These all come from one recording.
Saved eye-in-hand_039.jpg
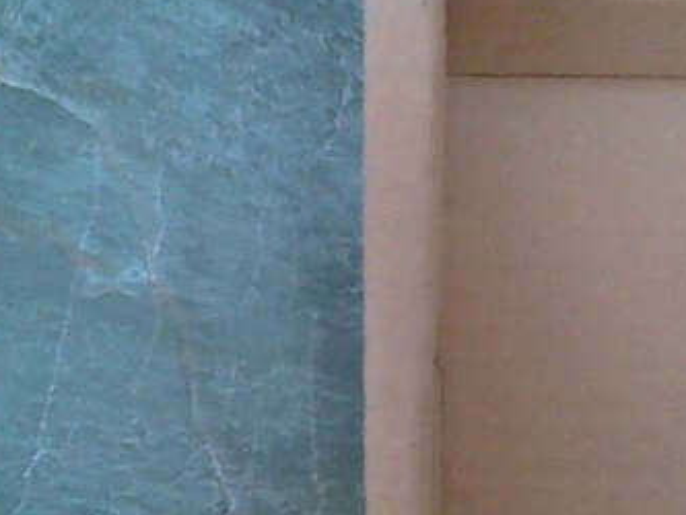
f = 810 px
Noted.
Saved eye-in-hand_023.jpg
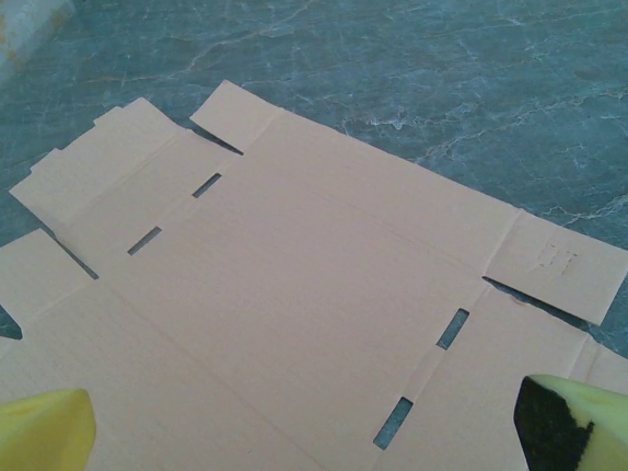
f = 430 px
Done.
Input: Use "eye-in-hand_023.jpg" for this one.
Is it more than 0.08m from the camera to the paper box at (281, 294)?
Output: Yep.
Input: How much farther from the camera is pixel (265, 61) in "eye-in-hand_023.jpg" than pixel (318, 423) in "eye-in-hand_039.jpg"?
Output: 0.200m.
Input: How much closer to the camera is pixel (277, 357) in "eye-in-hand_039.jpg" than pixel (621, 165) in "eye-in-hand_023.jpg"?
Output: 0.114m.
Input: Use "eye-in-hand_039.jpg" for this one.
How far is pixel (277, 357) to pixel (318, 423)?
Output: Roughly 0.010m.
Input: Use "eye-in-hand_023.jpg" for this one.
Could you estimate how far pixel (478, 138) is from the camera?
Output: Roughly 0.240m.
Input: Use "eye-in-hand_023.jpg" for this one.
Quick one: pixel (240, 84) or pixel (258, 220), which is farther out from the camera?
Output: Pixel (240, 84).
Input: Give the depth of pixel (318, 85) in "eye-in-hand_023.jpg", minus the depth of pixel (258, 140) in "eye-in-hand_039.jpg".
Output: 0.175m.
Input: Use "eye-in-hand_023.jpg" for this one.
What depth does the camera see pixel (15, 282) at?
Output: Roughly 0.200m.
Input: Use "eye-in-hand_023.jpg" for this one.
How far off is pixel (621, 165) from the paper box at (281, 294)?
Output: Roughly 0.182m.
